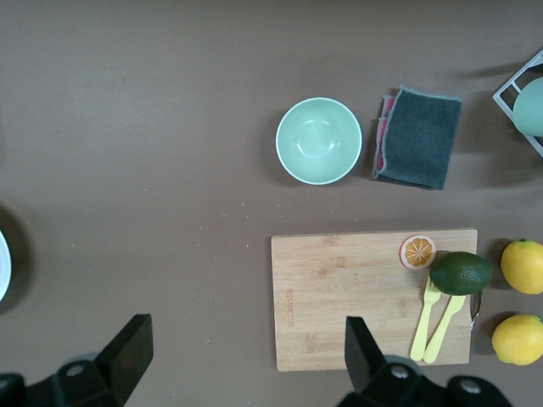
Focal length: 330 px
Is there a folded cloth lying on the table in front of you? Yes, a folded cloth is lying on the table.
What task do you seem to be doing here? Sorting or moving kitchen items
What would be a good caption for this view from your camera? A robot's gripper hovers over a grey table set with a mint-green bowl, a folded cloth, a wooden board, fruit and yellow utensils.
Estimate, in the real 3D scene, the distance from the cutting board at [356, 296] to the surface at [208, 296]. (in centimeters) Round it. Answer in a sentence. The distance is about 25 cm.
